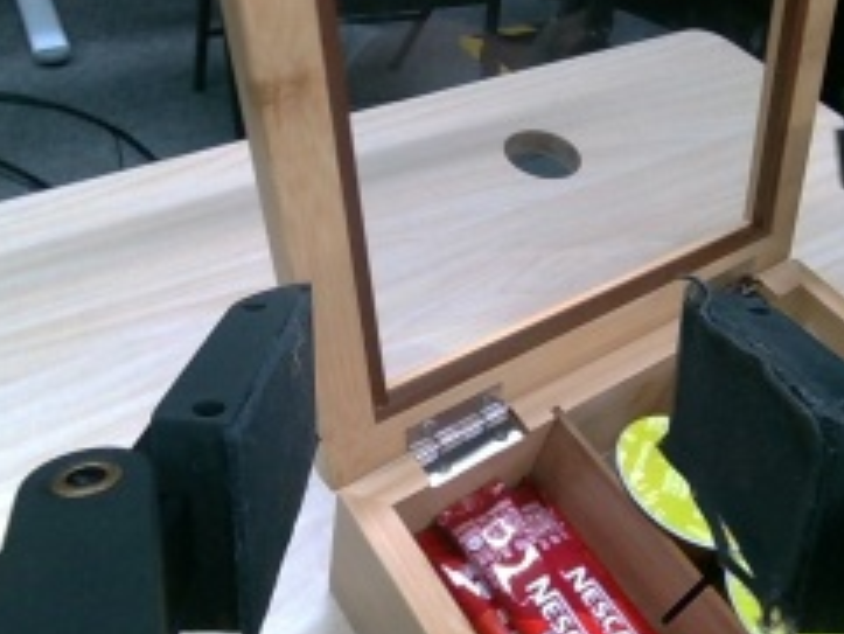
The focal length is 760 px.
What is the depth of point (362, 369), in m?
0.22
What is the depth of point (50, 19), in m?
1.58
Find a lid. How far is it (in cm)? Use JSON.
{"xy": [492, 271], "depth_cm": 24.7}
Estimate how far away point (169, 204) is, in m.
0.41
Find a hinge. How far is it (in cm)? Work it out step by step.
Pixel: (457, 439)
Edges: (450, 410), (476, 459)
Size in pixels = sqrt((476 - 450)^2 + (459 - 410)^2) = 55 px
Actual size ≈ 1.8 cm
Depth = focal length * actual size / size in pixels = 760 * 1.8 / 55 = 24.9 cm
